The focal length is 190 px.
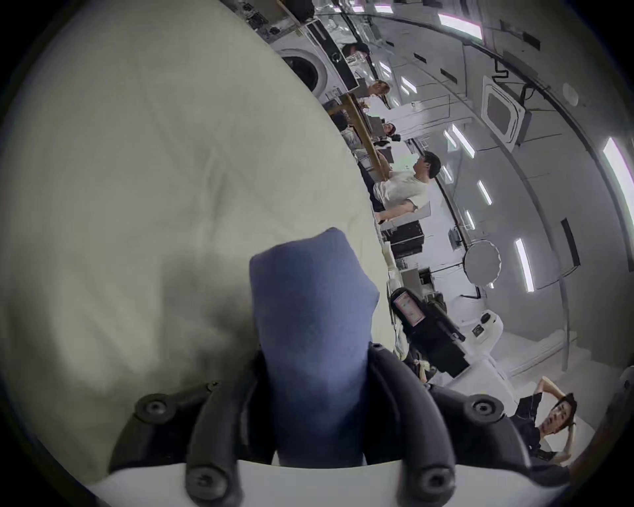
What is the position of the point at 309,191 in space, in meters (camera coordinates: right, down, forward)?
(-0.011, -0.088, 0.256)

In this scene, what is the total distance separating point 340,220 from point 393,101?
7886 mm

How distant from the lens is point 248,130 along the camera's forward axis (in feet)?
0.524

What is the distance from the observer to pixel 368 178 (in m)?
1.596

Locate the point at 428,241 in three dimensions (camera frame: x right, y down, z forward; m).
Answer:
(3.898, -0.442, 5.863)

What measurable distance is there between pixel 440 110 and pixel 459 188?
2.894 m

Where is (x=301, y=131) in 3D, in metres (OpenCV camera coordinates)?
(-0.030, -0.236, 0.312)

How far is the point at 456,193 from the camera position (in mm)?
5291

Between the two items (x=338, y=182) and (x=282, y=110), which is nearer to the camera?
(x=282, y=110)

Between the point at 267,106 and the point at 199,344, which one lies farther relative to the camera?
the point at 267,106

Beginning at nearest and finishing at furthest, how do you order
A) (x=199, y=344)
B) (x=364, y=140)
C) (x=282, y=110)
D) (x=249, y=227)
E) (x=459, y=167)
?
(x=199, y=344) < (x=249, y=227) < (x=282, y=110) < (x=364, y=140) < (x=459, y=167)

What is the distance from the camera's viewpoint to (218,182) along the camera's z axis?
115 millimetres

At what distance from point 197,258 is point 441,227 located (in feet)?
23.689

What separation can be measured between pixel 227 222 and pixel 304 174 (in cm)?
17.9

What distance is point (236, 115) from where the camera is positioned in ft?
0.476

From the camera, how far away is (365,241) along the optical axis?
1.695 ft

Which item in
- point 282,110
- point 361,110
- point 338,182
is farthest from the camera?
point 361,110

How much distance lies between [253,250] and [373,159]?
1.821 m

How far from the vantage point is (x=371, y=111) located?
5.284m

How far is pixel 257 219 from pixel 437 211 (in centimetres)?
724.7

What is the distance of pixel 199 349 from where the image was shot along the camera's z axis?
0.249 feet

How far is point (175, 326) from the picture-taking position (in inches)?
2.71

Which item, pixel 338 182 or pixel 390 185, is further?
pixel 390 185
